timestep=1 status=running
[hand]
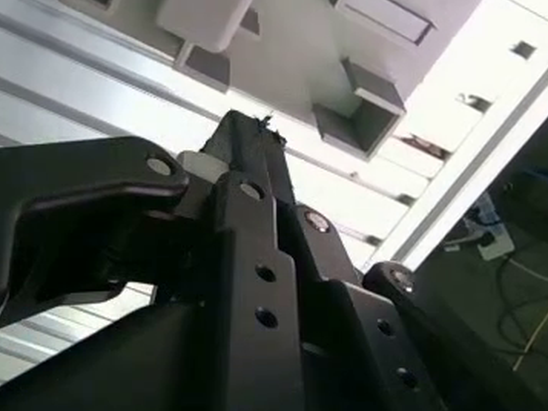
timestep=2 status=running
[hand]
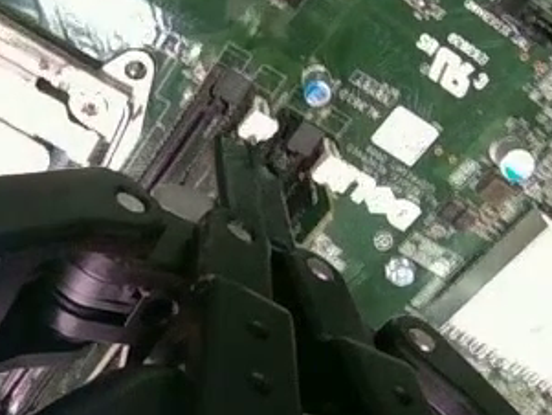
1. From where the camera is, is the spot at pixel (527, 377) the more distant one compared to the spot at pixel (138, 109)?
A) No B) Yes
B) Yes
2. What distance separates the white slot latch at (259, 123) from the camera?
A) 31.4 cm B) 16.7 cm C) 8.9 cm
B) 16.7 cm
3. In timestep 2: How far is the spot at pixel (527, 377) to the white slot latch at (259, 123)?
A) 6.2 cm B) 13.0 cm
B) 13.0 cm
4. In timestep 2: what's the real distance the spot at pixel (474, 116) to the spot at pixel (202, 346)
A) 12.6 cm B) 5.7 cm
A) 12.6 cm
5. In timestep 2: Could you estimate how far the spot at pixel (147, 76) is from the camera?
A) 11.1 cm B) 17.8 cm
B) 17.8 cm
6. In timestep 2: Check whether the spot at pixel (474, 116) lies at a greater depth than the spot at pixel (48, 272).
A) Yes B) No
A) Yes
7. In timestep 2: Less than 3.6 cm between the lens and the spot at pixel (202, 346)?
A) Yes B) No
B) No
